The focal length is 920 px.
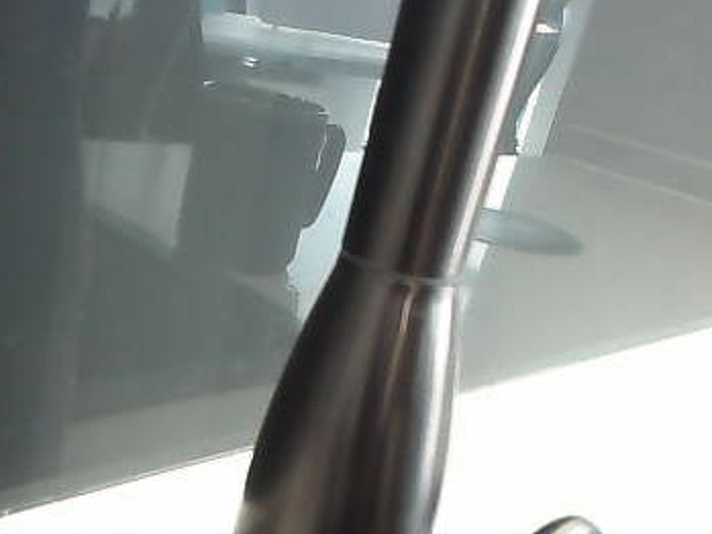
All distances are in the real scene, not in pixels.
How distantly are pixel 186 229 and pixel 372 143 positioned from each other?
89mm

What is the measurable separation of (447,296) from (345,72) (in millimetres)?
114

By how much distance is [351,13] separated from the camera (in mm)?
262

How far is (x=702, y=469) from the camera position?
48.1 cm

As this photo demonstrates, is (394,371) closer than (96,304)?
Yes

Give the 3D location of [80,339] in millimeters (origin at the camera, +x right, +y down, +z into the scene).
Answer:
(-70, 18, 231)

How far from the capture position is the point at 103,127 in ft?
0.711

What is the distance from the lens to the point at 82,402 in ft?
0.777

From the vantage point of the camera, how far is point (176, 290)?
0.815ft

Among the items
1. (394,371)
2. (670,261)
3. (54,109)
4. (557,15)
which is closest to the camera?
(394,371)

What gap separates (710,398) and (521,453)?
192 mm

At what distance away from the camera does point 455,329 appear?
178 millimetres

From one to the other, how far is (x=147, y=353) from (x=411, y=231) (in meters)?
0.109

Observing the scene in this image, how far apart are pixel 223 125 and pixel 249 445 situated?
0.340 feet

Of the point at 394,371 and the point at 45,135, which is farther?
the point at 45,135

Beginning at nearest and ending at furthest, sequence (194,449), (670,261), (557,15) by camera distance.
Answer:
1. (194,449)
2. (557,15)
3. (670,261)

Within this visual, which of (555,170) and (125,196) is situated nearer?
(125,196)

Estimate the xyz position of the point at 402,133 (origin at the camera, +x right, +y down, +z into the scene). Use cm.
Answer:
(0.8, -2.3, 16.4)

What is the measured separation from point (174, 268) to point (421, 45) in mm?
110

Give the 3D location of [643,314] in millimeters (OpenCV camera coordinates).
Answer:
(143, 25, 475)

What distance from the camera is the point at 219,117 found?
0.241 meters

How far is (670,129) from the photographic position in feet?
1.402

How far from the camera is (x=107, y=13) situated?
8.22 inches
